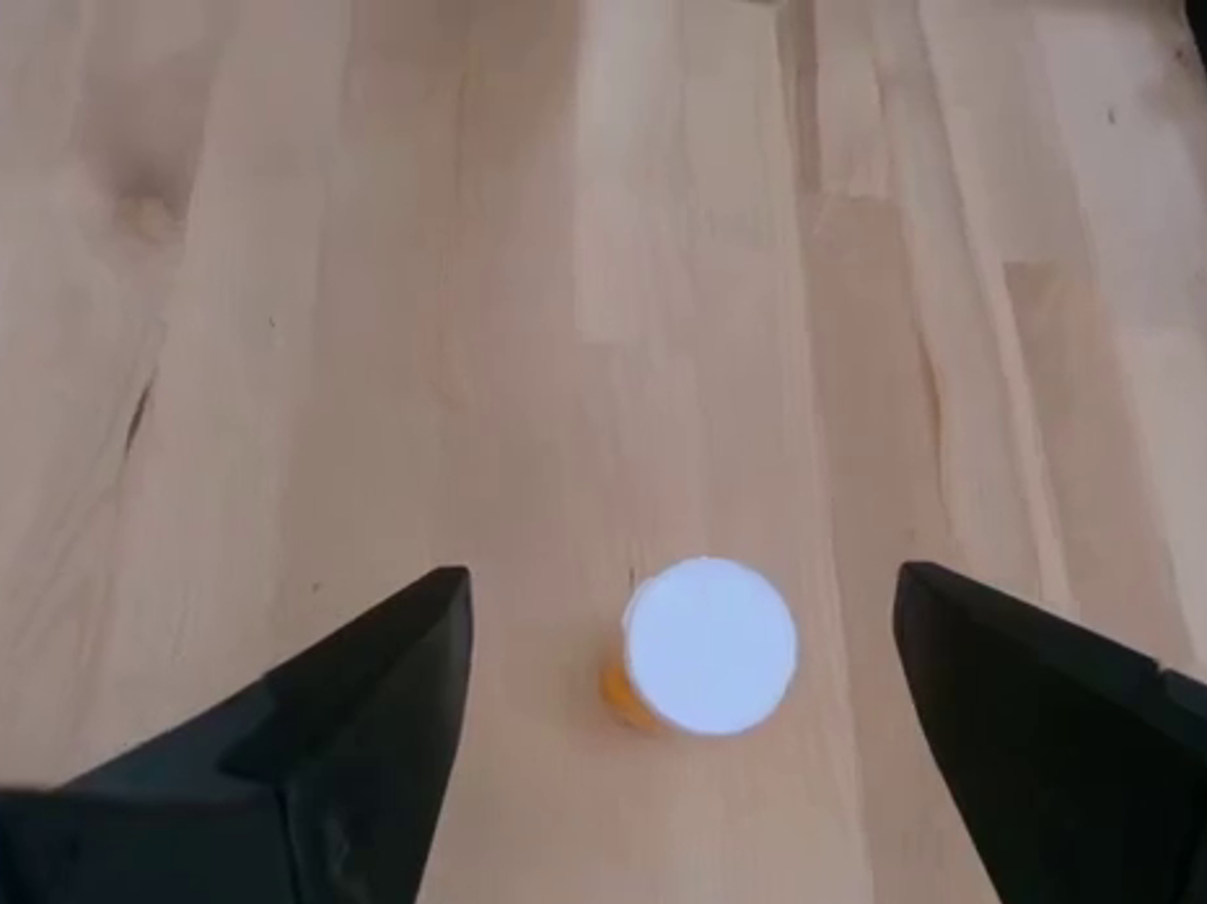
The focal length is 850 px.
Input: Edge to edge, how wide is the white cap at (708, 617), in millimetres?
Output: 45 mm
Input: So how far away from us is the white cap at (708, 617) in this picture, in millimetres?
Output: 218 mm
